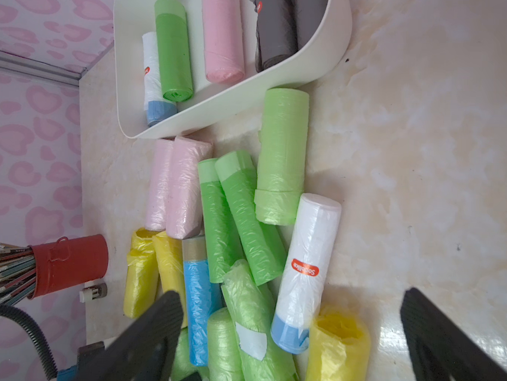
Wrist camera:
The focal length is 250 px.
If this photo were mirrored by mistake, on which side of the yellow roll at (338, 356) would the pink roll at (223, 54) appear, left or right?
Right.
Counting pixel rows from the top of the image, which of the pink roll at (223, 54) or the yellow roll at (338, 356) has the higher row index?
The yellow roll.
With zero at the image's left edge, would a horizontal ruler reading at the pink roll at (223, 54) exceed one at the yellow roll at (338, 356)?
No.
